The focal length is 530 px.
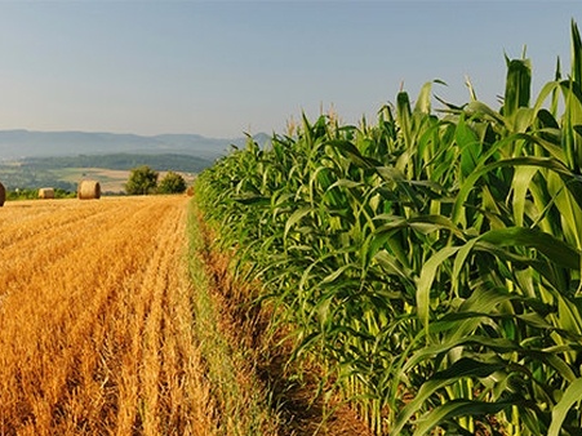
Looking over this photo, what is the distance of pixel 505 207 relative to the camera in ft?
5.46

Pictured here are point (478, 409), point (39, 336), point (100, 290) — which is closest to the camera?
point (478, 409)

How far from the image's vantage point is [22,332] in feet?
13.3

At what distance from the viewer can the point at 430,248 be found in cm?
201

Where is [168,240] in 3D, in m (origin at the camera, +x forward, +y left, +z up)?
(9.72, 2.28, -0.42)

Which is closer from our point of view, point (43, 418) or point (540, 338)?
point (540, 338)

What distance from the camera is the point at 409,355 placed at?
7.90 feet

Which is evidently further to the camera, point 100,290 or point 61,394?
point 100,290

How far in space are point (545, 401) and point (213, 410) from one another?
1.72 m

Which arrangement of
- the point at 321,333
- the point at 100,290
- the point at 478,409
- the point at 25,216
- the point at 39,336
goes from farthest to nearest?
the point at 25,216
the point at 100,290
the point at 39,336
the point at 321,333
the point at 478,409

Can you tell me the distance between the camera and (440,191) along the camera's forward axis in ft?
5.79

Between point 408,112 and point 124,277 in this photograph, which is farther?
point 124,277

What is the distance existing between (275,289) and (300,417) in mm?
1317

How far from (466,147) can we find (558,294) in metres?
0.53

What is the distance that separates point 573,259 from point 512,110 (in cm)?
57

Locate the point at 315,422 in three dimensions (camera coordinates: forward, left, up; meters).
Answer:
(3.05, -0.14, -1.17)

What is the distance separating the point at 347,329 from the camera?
2449 millimetres

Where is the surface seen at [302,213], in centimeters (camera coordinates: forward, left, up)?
(244, -5, 2)

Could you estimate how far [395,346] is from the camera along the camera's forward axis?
2.57m

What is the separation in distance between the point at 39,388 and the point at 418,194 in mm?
2551

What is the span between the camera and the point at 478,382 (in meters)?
2.10

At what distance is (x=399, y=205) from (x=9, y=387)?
2.53m

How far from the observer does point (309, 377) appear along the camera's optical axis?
3.67 metres
